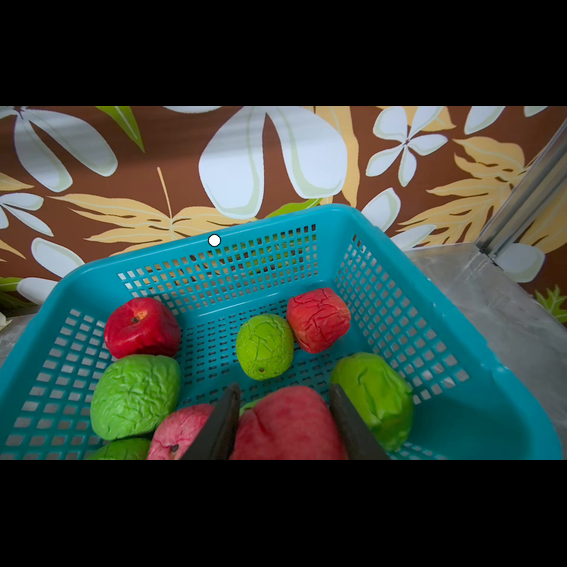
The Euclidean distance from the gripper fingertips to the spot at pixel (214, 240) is 187mm.
